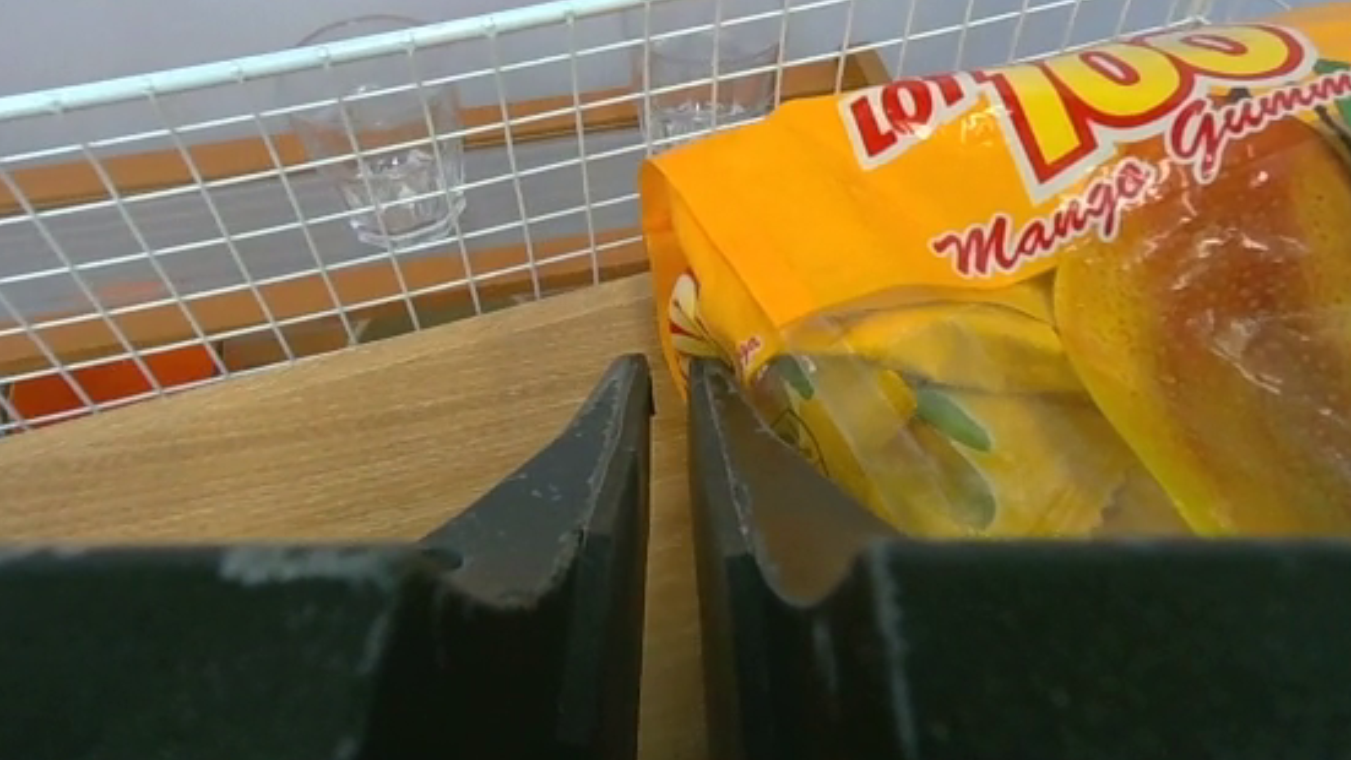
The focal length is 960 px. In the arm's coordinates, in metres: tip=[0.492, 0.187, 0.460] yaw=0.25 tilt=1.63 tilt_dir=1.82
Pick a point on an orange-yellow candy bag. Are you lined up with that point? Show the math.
Orange-yellow candy bag: pixel (1116, 285)
Going straight down, the gripper lands at: (667, 477)
Gap right in the picture ≈ 0.062 m
Gap up in the picture ≈ -0.004 m
Picture right, in the arm's axes = (cos(yaw), sin(yaw)) = (cos(0.25), sin(0.25)) = (0.969, 0.247)
Picture up, in the arm's axes = (-sin(yaw), cos(yaw)) = (-0.247, 0.969)
Move = gap right × picture right + gap up × picture up = 0.062 × (0.969, 0.247) + (-0.004) × (-0.247, 0.969) = (0.061, 0.011) m
Goal = tip + move = (0.492, 0.187) + (0.061, 0.011) = (0.553, 0.198) m
Length of the move = √(0.061² + 0.011²) = 0.062 m
Lined up (within 0.02 m)? 0.062 ≥ 0.02, so no
